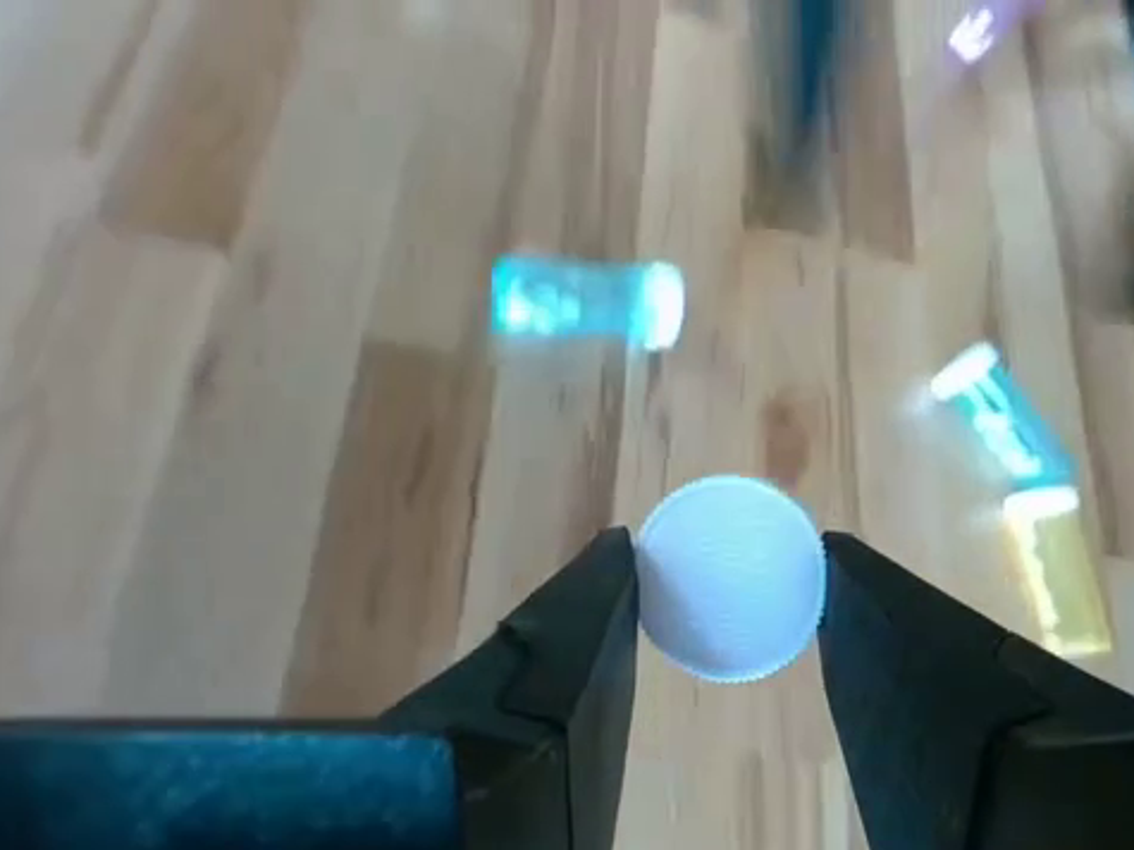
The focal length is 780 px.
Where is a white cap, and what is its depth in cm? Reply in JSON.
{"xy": [729, 540], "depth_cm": 10.1}
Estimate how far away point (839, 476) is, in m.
0.30
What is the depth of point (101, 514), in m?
0.21
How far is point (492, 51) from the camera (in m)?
0.31
